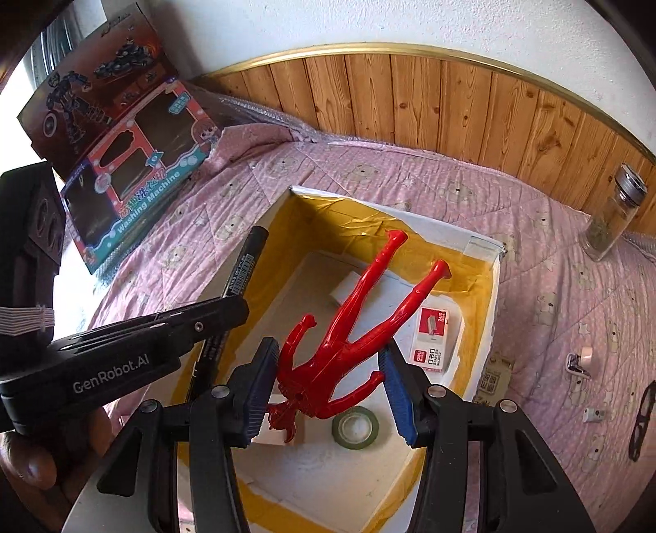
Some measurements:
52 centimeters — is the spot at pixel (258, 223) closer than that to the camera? Yes
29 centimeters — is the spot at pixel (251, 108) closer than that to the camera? No
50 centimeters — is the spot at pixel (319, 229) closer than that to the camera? Yes
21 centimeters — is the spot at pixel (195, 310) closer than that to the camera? Yes
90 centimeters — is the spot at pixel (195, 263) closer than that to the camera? Yes
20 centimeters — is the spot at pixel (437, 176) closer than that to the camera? No
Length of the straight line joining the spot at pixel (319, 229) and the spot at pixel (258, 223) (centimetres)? Approx. 8.3 centimeters
